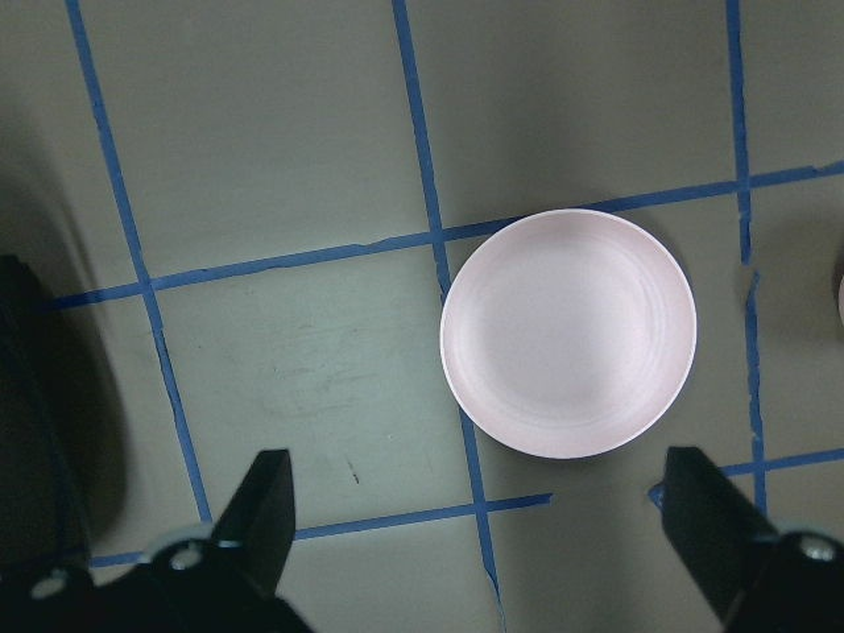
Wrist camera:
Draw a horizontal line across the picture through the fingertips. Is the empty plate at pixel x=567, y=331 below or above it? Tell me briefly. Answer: The empty plate at pixel x=567, y=331 appears above the fingertips in the picture.
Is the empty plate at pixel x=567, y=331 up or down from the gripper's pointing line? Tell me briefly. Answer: It's down.
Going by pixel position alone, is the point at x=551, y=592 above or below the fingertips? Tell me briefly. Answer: In the picture, the point at x=551, y=592 is below the fingertips.
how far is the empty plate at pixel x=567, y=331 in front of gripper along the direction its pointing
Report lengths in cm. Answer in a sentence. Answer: The empty plate at pixel x=567, y=331 lies ahead of the gripper tips, along the gripper axis, by 33.8 centimetres.
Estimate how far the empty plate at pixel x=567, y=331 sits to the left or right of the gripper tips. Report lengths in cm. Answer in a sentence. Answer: The lateral shift required before the jaws line up with the empty plate at pixel x=567, y=331 is 8.9 centimetres to the right.
